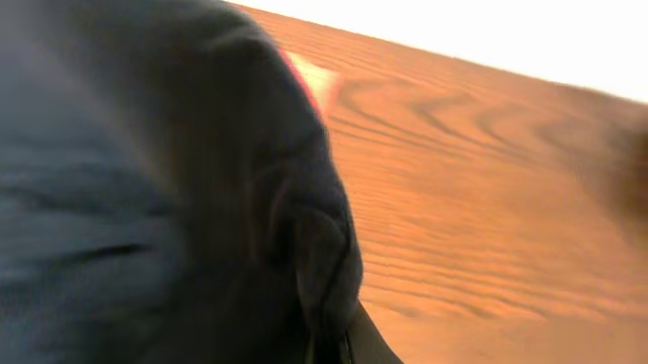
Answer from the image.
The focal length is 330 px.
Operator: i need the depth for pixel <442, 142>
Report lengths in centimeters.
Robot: 42 cm.
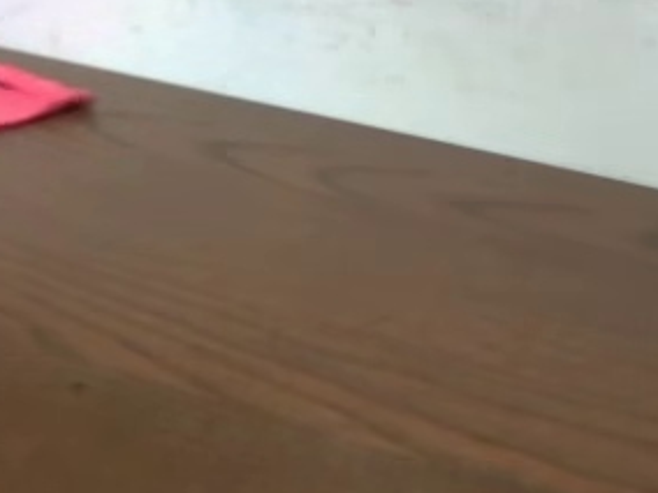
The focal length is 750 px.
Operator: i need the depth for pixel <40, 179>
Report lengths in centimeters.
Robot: 54 cm.
